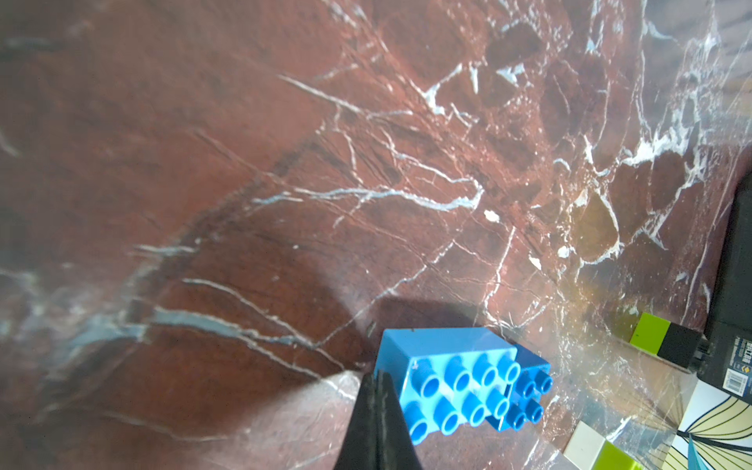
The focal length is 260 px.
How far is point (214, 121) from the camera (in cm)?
6.7
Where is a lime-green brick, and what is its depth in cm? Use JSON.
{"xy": [651, 330], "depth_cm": 24.5}
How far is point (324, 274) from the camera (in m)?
0.089
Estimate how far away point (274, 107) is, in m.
0.072
